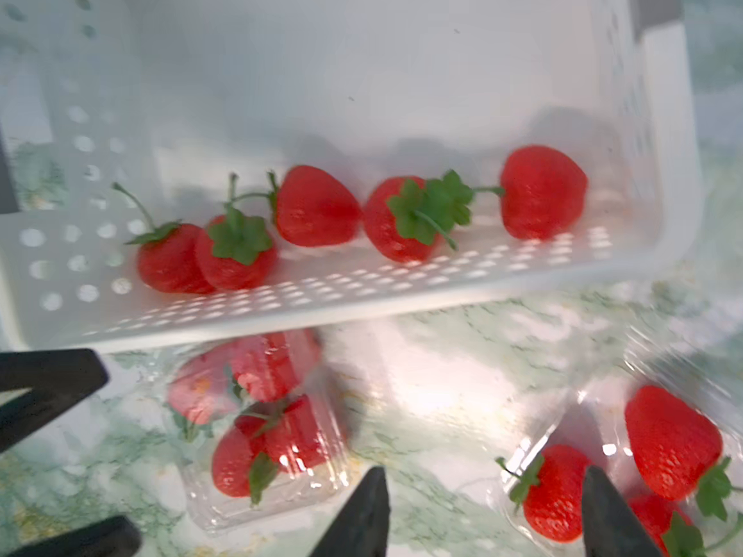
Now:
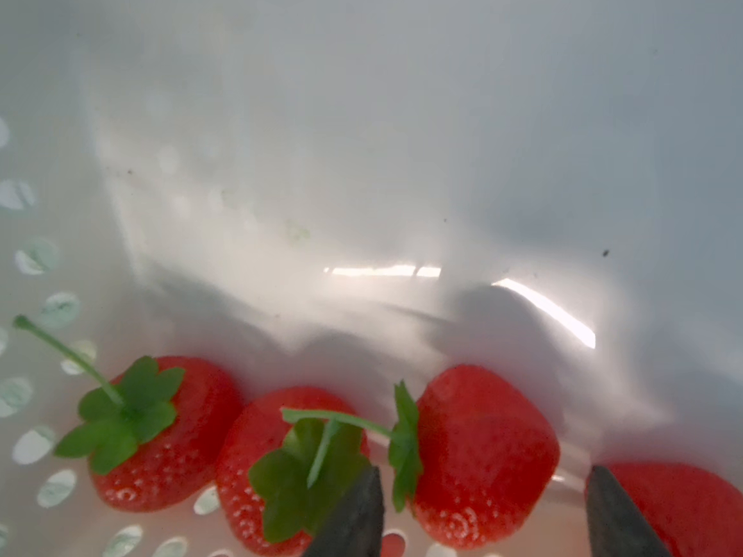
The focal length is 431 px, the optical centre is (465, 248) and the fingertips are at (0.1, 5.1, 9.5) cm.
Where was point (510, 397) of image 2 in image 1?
[322, 175]
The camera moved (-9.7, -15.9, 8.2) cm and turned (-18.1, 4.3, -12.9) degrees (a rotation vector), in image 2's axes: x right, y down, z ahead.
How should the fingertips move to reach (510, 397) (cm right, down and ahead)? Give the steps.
Match in image 1: (322, 175)
Lens distortion: small
Without the rotation = (322, 175) rotated by (18.1, -4.3, 12.9) degrees = (304, -23)
Shift in y = -23 - 397 = -420 px
Pixels from centre = -23 - 248 = -271 px
Depth = (focal length · move down - pixels from centre · move ahead) / shift = (431 · (-15.9) - (-271) · 8.2) / (-420) = (-6852.9 - (-2222.2)) / (-420) = -4630.7 / (-420) = 11.0 cm
Right of the camera ≈ 1.1 cm
Down from the camera ≈ 3.6 cm
Offset = (right, down, depth) - fingertips = (1.1, 3.6, 11.0) - (0.1, 5.1, 9.5) = (1.0, -1.5, 1.5) cm
Would the fingertips close on that exact spot? no
